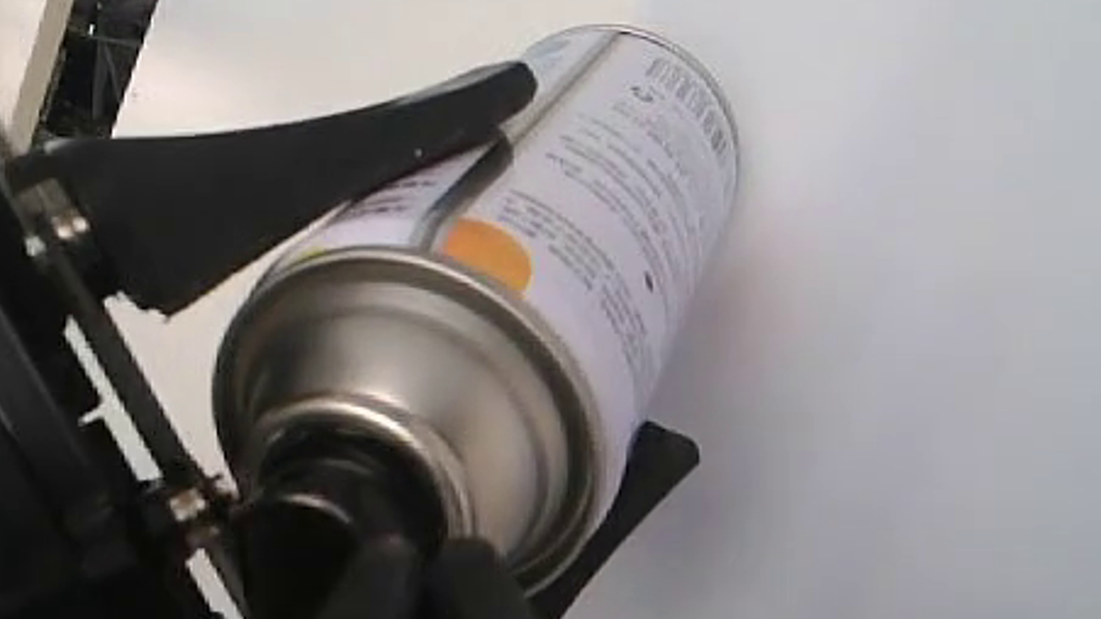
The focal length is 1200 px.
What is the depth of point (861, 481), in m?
0.211
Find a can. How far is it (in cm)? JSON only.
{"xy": [476, 320], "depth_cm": 13.8}
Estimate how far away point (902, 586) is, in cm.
20.0
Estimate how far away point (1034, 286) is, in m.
0.192
